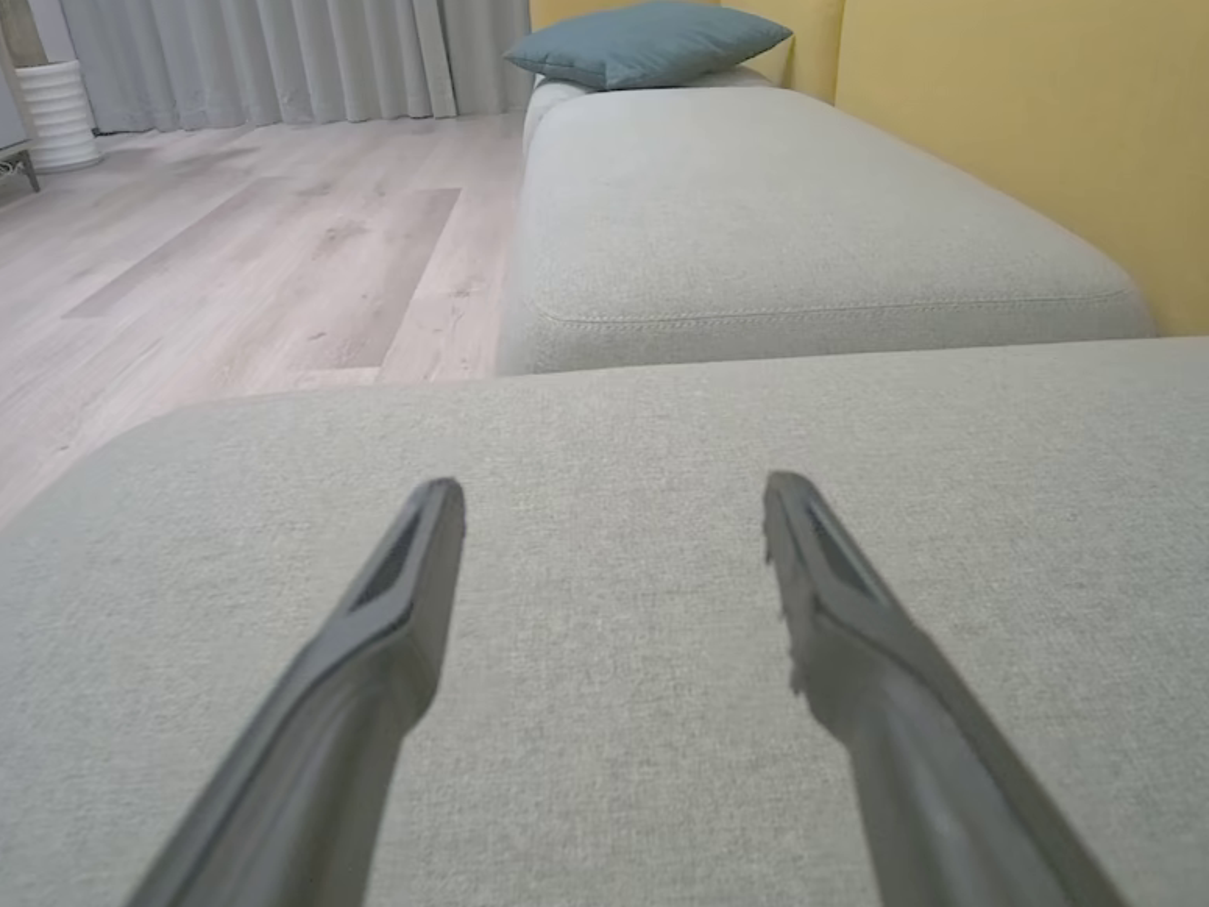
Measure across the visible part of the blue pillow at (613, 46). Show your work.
Actual size: about 64.5 cm
Opposite edges: (507, 53), (790, 35)
Size in the image = sqrt((790 - 507)^2 + (53 - 35)^2) = 284 px
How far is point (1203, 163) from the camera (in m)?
0.62
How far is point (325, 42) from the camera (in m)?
3.34
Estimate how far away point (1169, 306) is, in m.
0.67
